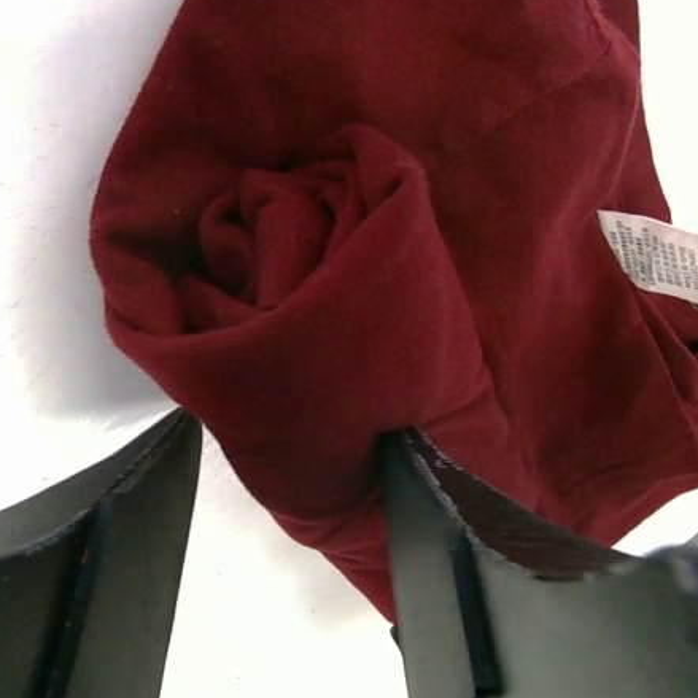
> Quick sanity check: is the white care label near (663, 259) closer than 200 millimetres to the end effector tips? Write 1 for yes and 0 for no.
1
